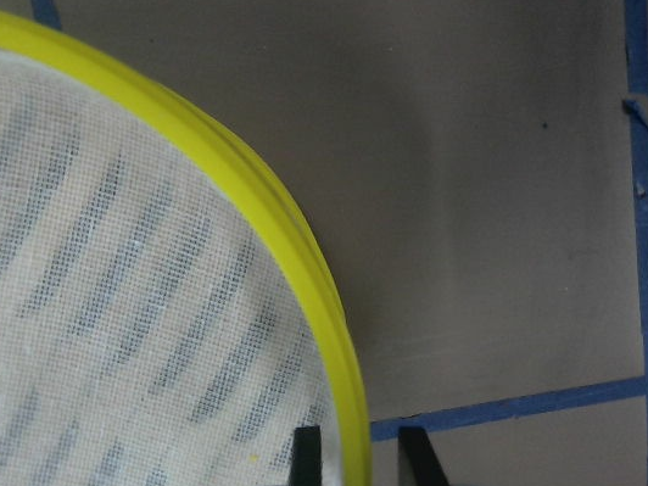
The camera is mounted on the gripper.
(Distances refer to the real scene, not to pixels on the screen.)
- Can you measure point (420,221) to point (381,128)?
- About 4.3 centimeters, straight-line.
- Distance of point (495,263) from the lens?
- Roughly 25.4 centimeters.
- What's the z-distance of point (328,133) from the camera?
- Approximately 24.0 centimeters.
